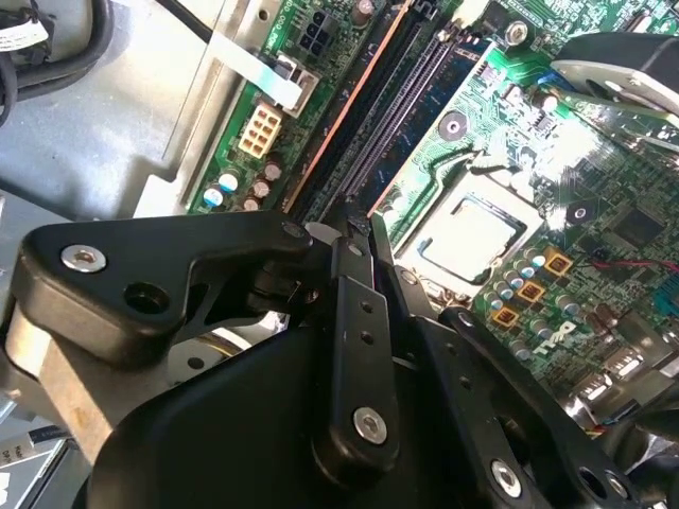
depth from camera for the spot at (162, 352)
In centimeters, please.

Somewhere near 7.0 centimeters.

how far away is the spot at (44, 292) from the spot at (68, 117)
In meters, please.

It's about 0.158 meters.

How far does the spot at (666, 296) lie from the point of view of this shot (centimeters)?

Looks like 21.2 centimeters.

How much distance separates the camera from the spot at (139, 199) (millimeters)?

Maybe 203 millimeters.

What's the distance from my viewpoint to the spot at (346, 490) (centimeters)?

The depth is 6.0 centimeters.

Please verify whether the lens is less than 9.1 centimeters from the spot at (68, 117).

No

